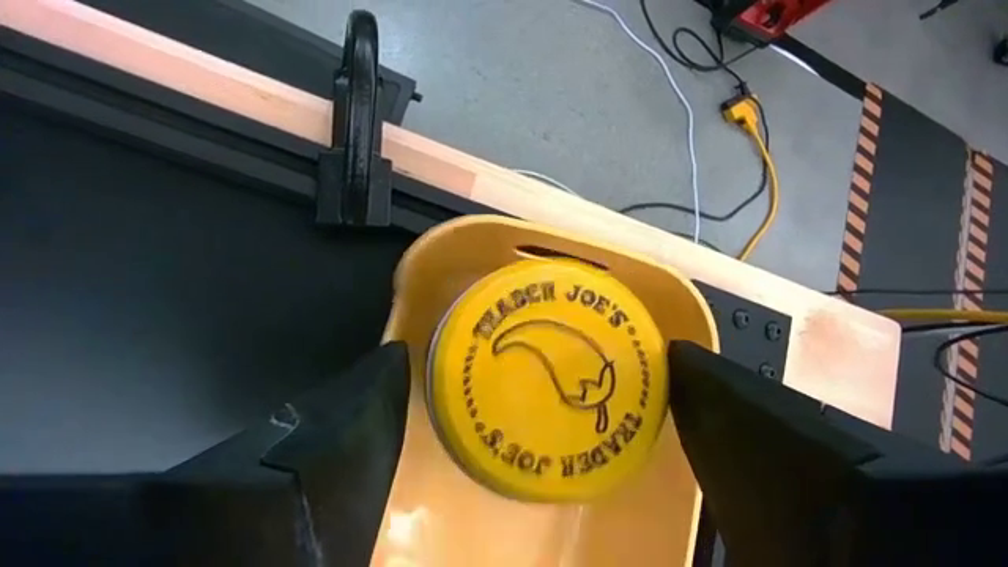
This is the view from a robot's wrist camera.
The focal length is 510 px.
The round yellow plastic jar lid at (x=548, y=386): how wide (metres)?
0.048 metres
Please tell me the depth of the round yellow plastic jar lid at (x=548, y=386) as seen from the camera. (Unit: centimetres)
10.1 centimetres
